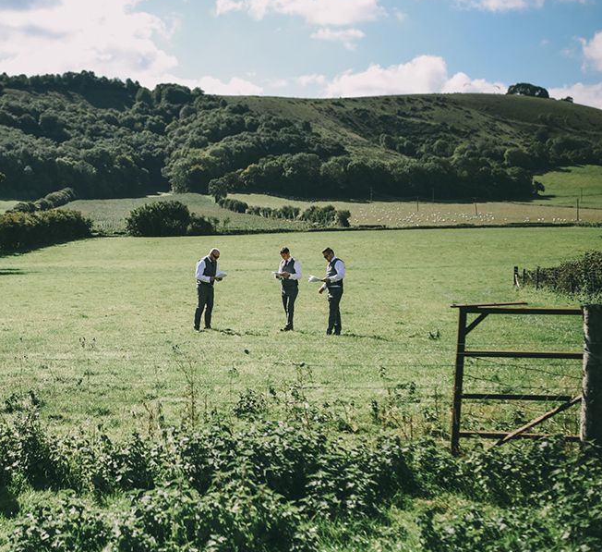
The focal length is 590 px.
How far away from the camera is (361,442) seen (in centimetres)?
839

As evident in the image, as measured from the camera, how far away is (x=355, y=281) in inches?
1625

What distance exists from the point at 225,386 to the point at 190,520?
6244 millimetres

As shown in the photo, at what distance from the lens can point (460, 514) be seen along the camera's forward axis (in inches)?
250

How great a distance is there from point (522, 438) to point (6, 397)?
9186mm

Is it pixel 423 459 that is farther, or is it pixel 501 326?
pixel 501 326

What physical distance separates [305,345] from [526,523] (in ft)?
39.0

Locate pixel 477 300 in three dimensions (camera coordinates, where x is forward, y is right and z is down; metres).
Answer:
(30.76, 9.11, 1.24)

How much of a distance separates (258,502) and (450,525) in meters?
1.91

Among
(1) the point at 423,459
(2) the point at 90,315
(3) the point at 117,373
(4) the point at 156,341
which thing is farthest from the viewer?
(2) the point at 90,315

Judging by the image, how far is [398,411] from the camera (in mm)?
9817

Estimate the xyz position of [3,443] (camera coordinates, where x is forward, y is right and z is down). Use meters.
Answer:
(7.86, -3.97, 2.23)

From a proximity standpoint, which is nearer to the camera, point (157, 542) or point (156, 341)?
point (157, 542)

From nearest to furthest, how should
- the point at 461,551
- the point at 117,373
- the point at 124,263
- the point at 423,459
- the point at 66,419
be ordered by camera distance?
1. the point at 461,551
2. the point at 423,459
3. the point at 66,419
4. the point at 117,373
5. the point at 124,263

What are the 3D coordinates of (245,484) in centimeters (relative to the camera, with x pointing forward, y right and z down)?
(661, -62, 231)

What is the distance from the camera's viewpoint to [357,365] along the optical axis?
1448cm

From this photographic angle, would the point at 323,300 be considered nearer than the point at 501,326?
No

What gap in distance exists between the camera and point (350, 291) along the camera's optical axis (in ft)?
116

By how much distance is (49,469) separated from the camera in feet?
24.9

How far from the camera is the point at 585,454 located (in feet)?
23.3

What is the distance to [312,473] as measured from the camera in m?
7.01

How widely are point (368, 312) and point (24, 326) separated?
46.0ft

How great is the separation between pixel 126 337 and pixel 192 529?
14.3 m
